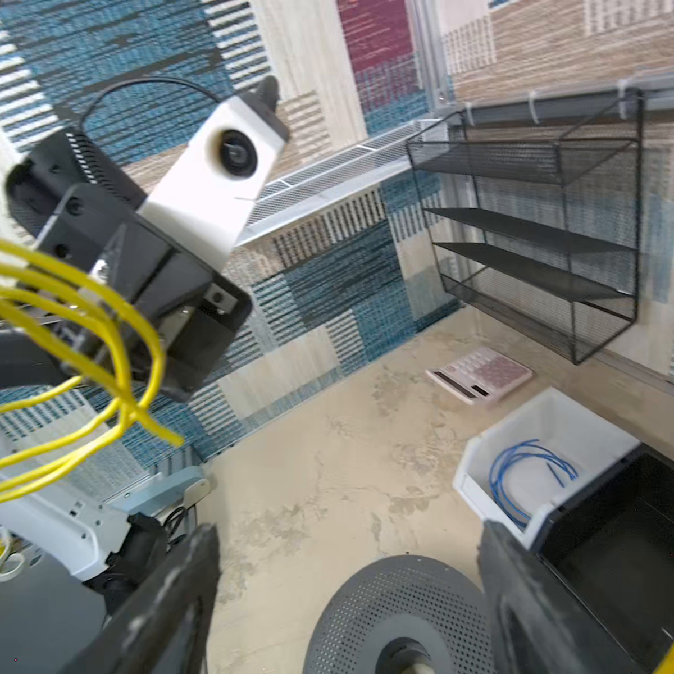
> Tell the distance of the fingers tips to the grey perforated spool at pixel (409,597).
~361 mm.
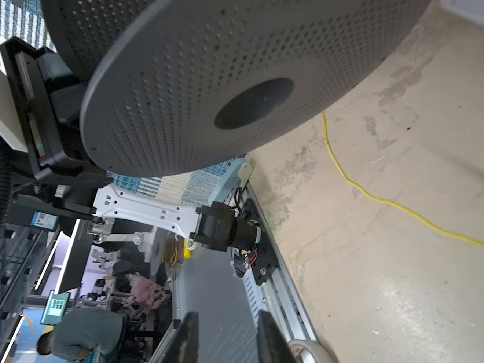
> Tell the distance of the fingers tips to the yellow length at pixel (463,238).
~270 mm.
